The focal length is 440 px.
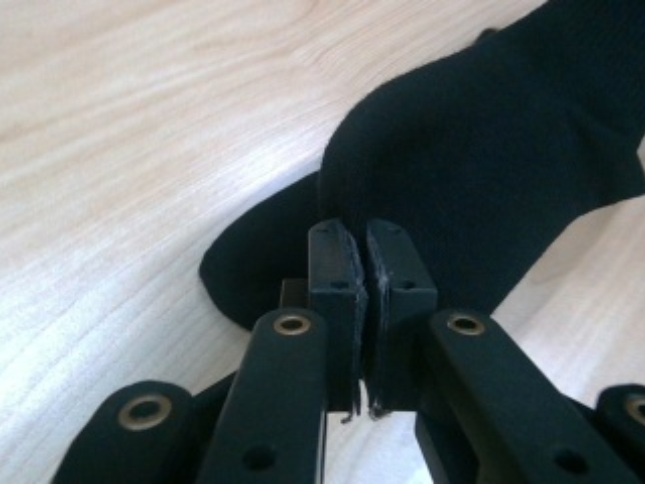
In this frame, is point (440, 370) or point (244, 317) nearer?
point (440, 370)

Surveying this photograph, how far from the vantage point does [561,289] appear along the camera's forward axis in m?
0.229

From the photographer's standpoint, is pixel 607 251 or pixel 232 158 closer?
pixel 232 158

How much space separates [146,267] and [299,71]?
15.0cm

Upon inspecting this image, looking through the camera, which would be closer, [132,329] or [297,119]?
[132,329]

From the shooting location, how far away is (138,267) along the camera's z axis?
18.9 cm

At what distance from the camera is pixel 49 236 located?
187 mm

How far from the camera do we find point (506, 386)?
0.061m

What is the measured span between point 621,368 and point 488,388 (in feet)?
0.663

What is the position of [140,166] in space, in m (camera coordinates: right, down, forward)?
(-0.089, -0.037, 0.212)

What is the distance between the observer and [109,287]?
18.2 cm

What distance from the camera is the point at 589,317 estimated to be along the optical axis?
225 mm

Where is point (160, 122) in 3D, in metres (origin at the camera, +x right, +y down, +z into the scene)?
(-0.085, -0.063, 0.226)

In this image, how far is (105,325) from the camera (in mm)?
175

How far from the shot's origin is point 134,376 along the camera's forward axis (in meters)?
0.169

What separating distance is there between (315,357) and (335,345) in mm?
18

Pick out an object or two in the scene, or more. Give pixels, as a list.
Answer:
- cloth [492, 142]

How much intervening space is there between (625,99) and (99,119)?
0.838ft
